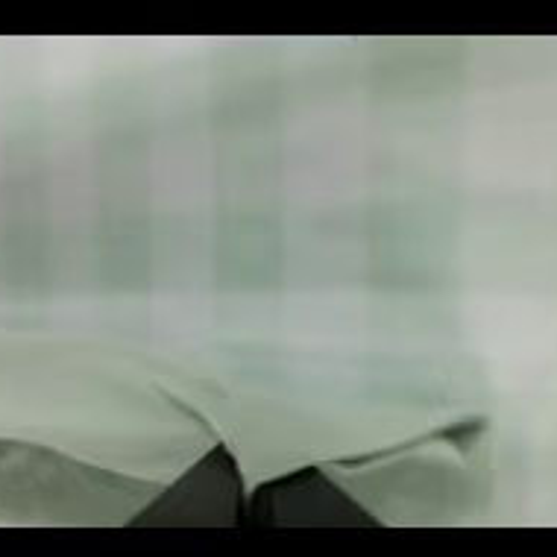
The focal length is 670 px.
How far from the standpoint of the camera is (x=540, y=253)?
0.26 meters

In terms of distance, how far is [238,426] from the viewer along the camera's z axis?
13.02 inches

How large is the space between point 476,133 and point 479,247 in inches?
1.73

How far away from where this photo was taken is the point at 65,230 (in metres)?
0.39

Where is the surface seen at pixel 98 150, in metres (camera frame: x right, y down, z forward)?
(-0.099, -0.070, 0.370)

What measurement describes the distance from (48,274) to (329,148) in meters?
0.20

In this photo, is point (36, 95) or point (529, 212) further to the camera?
point (36, 95)

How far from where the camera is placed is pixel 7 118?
403mm

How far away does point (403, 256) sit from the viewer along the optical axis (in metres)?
0.29

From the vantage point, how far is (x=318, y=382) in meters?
0.31

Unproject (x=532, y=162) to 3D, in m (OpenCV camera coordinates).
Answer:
(0.094, -0.043, 0.258)

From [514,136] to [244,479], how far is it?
6.58 inches

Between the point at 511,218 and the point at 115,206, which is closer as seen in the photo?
the point at 511,218

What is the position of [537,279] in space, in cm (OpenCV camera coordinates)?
(9.8, 0.1, 26.0)

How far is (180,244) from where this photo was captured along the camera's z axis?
34.6cm

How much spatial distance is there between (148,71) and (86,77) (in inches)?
1.73

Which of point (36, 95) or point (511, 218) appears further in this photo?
point (36, 95)

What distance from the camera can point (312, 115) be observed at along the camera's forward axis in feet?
1.00

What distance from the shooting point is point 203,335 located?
1.128 ft

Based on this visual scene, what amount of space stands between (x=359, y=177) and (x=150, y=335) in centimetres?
14.5

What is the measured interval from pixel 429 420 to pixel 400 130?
12.2cm
